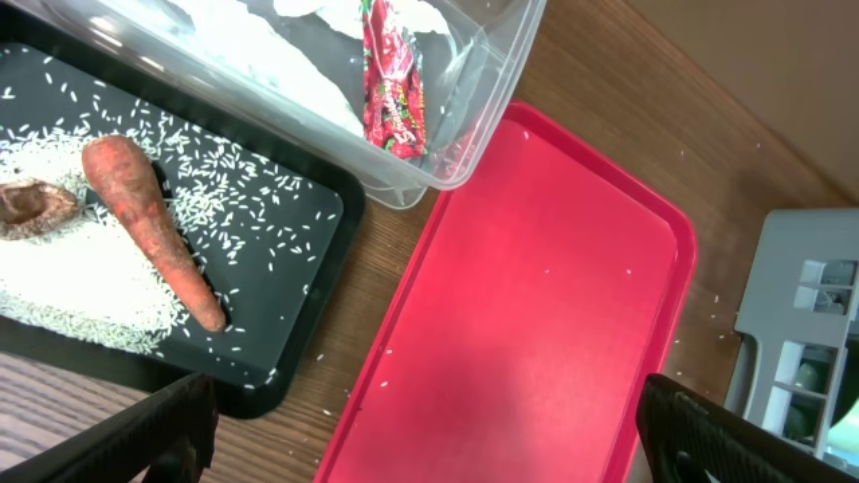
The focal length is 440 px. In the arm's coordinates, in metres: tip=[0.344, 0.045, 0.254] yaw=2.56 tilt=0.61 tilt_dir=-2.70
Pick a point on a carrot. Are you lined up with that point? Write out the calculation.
Carrot: at (117, 168)
Spot straight below the gripper: (315, 302)
Offset right in the image ≈ -0.126 m
Offset up in the image ≈ 0.087 m
Image right, in the arm's axes = (cos(yaw), sin(yaw)) = (cos(2.56), sin(2.56)) = (-0.836, 0.549)
Image up, in the arm's axes = (-sin(yaw), cos(yaw)) = (-0.549, -0.836)
Move = offset right · image right + offset up · image up = -0.126 · (-0.836, 0.549) + 0.087 · (-0.549, -0.836) = (0.058, -0.142) m
Goal = tip + move = (0.344, 0.045) + (0.058, -0.142) = (0.402, -0.097) m
Distance to move = √(0.058² + (-0.142)²) = 0.153 m
Lined up (within 0.02 m)? 0.153 ≥ 0.02, so no
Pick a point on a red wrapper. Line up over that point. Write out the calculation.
Red wrapper: at (395, 125)
Spot straight below the gripper: (315, 302)
Offset right in the image ≈ 0.060 m
Offset up in the image ≈ 0.144 m
Image right, in the arm's axes = (cos(yaw), sin(yaw)) = (cos(2.56), sin(2.56)) = (-0.836, 0.549)
Image up, in the arm's axes = (-sin(yaw), cos(yaw)) = (-0.549, -0.836)
Move = offset right · image right + offset up · image up = 0.060 · (-0.836, 0.549) + 0.144 · (-0.549, -0.836) = (-0.129, -0.087) m
Goal = tip + move = (0.344, 0.045) + (-0.129, -0.087) = (0.215, -0.042) m
Distance to move = √((-0.129)² + (-0.087)²) = 0.156 m
Lined up to begin with (within 0.02 m)? 0.156 ≥ 0.02, so no
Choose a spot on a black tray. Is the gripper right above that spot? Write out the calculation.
Black tray: at (144, 373)
Spot straight below the gripper: (315, 302)
Offset right in the image ≈ -0.114 m
Offset up in the image ≈ -0.047 m
Image right, in the arm's axes = (cos(yaw), sin(yaw)) = (cos(2.56), sin(2.56)) = (-0.836, 0.549)
Image up, in the arm's axes = (-sin(yaw), cos(yaw)) = (-0.549, -0.836)
Move = offset right · image right + offset up · image up = -0.114 · (-0.836, 0.549) + (-0.047) · (-0.549, -0.836) = (0.121, -0.023) m
Goal = tip + move = (0.344, 0.045) + (0.121, -0.023) = (0.465, 0.022) m
Distance to move = √(0.121² + (-0.023)²) = 0.123 m
Lined up (within 0.02 m)? 0.123 ≥ 0.02, so no
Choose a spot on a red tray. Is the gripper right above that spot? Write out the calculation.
Red tray: at (524, 340)
Spot straight below the gripper: (315, 302)
Offset right in the image ≈ 0.194 m
Offset up in the image ≈ -0.041 m
Image right, in the arm's axes = (cos(yaw), sin(yaw)) = (cos(2.56), sin(2.56)) = (-0.836, 0.549)
Image up, in the arm's axes = (-sin(yaw), cos(yaw)) = (-0.549, -0.836)
Move = offset right · image right + offset up · image up = 0.194 · (-0.836, 0.549) + (-0.041) · (-0.549, -0.836) = (-0.140, 0.141) m
Goal = tip + move = (0.344, 0.045) + (-0.140, 0.141) = (0.204, 0.186) m
Distance to move = √((-0.140)² + 0.141²) = 0.199 m
Lined up (within 0.02 m)? 0.199 ≥ 0.02, so no
